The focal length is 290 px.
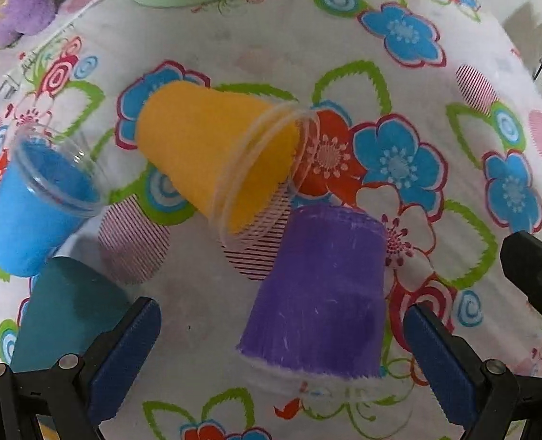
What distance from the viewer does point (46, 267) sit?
0.125 metres

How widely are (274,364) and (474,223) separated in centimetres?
17.2

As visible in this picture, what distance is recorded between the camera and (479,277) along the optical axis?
16.8 cm

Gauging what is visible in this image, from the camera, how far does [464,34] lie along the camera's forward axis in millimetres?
213

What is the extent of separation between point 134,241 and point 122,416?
4.98 inches

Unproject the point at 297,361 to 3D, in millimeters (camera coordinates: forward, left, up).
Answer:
(97, -9, -51)

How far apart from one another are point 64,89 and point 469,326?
384 millimetres

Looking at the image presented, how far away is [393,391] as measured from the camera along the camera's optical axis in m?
0.155

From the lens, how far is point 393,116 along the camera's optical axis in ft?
0.625

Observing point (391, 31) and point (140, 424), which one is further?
point (391, 31)

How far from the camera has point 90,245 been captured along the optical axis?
174mm

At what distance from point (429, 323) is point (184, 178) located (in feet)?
0.384

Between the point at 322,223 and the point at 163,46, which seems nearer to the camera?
the point at 322,223

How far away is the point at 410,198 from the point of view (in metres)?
0.179

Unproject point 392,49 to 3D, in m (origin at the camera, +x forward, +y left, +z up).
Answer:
(0.204, -0.103, 0.146)

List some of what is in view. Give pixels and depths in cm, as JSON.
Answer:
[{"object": "blue cup", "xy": [34, 203], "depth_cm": 11.8}, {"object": "purple cup", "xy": [323, 296], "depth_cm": 11.0}, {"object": "orange cup", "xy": [220, 156], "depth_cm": 11.1}, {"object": "teal cup", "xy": [67, 313], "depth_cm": 11.7}]

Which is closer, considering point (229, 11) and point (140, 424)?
point (140, 424)

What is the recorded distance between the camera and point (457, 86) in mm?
198
